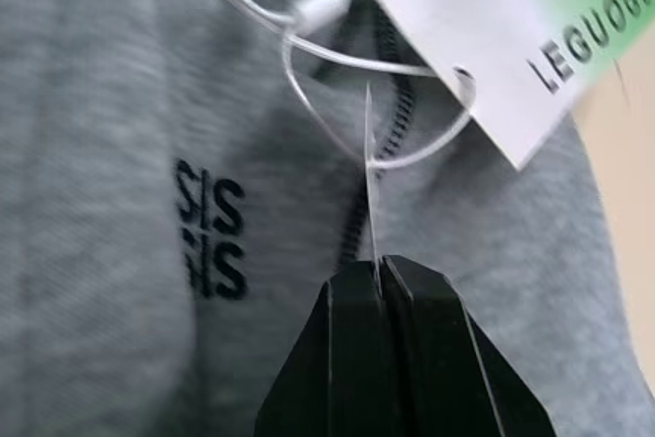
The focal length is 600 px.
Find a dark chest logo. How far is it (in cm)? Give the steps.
Position in the image: (213, 234)
Edges: (209, 174), (213, 298)
Apparent size = sqrt((213 - 209)^2 + (298 - 174)^2) = 124 px
Real size: about 2.1 cm
Depth = focal length * real size / apparent size = 600 * 2.1 / 124 = 10.2 cm
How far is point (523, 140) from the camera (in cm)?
11.7
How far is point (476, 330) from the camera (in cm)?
7.3
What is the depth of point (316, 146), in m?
0.113
